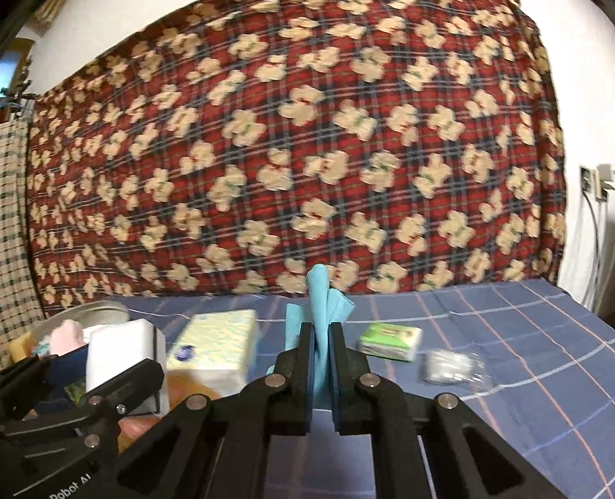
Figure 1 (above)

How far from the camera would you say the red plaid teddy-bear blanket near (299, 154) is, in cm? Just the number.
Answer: 42.4
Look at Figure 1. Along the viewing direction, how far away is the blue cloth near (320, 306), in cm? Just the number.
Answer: 12.0
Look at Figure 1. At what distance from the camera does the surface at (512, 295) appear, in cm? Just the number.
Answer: 38.1
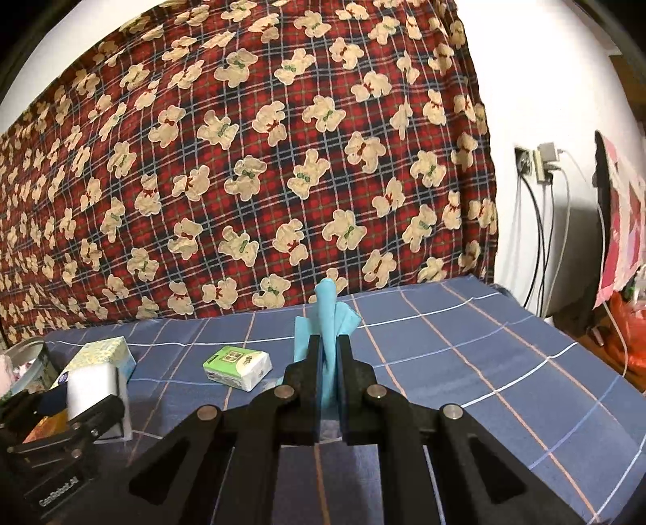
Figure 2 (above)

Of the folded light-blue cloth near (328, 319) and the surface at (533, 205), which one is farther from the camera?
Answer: surface at (533, 205)
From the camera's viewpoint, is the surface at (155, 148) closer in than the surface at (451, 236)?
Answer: yes
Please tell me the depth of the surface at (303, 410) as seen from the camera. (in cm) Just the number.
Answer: 6.9
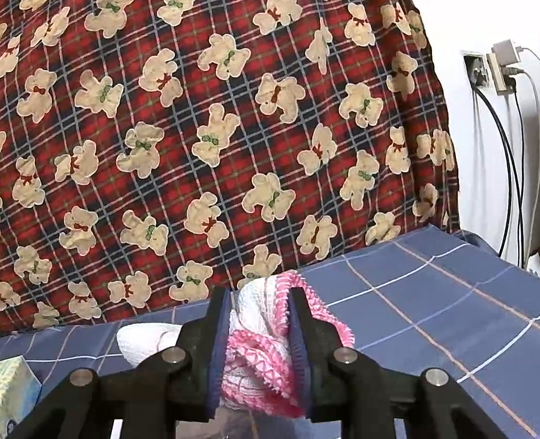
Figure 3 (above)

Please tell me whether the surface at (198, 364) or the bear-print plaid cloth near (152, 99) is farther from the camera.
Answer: bear-print plaid cloth near (152, 99)
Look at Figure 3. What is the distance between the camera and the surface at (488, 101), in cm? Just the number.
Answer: 44.4
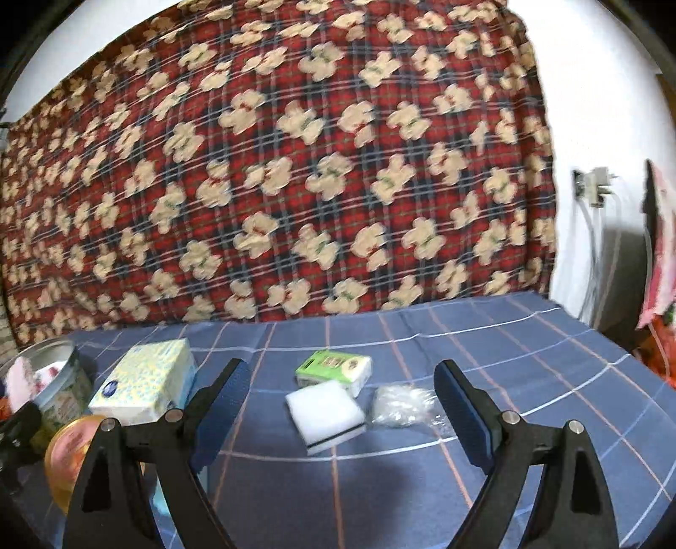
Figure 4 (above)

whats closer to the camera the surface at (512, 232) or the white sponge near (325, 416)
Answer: white sponge near (325, 416)
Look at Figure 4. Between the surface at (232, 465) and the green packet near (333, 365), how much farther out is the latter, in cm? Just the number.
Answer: 9.8
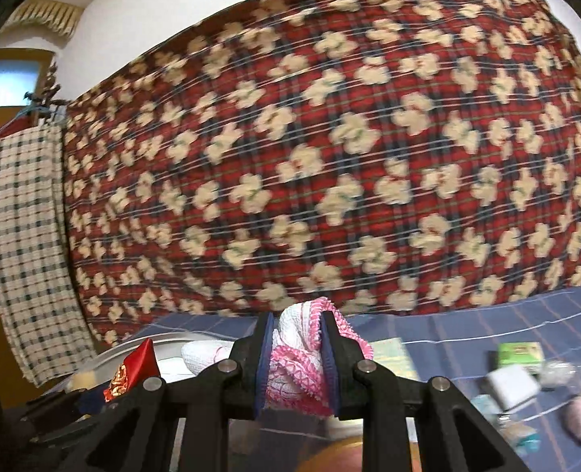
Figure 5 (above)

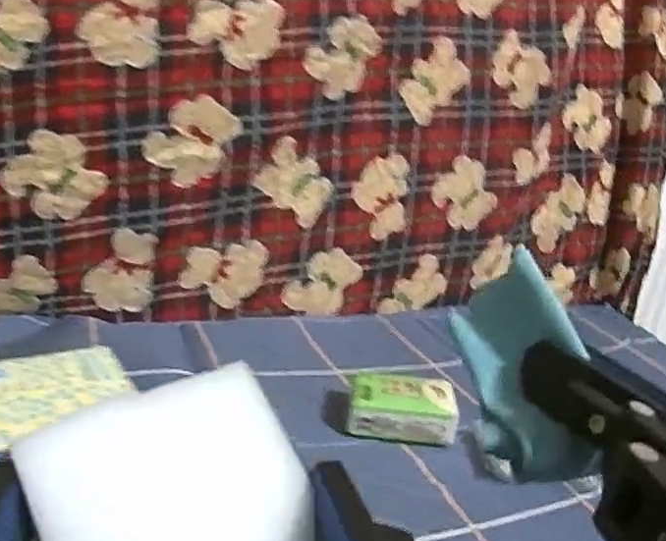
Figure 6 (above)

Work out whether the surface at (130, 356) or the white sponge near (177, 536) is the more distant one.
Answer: surface at (130, 356)
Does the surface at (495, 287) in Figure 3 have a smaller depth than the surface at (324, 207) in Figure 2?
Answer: yes
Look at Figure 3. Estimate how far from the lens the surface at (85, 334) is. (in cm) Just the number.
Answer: 38.6
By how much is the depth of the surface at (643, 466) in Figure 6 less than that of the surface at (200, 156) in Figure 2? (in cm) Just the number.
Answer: 23.9
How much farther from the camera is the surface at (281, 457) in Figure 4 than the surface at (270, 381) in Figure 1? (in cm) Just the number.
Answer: 10.6
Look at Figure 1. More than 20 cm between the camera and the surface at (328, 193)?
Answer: yes
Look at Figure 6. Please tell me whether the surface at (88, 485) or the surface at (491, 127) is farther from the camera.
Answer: surface at (491, 127)
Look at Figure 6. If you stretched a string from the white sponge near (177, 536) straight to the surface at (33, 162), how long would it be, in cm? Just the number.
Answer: 38.0
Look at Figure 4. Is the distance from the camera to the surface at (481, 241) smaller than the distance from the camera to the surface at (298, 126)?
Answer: no
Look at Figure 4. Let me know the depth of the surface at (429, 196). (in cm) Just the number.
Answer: 40.7
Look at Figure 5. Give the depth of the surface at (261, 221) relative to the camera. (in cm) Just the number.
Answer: 44.2
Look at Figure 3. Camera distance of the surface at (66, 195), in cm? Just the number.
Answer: 36.2
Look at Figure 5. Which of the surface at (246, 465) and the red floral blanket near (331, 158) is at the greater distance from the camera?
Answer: red floral blanket near (331, 158)
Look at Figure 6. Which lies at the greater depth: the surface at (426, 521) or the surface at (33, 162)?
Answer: surface at (33, 162)
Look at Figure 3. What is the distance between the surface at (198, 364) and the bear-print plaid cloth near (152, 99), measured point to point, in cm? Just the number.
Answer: 37.8
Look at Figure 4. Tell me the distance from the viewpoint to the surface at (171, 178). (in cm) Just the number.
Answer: 33.3
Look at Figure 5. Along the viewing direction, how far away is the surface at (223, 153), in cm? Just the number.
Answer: 43.6
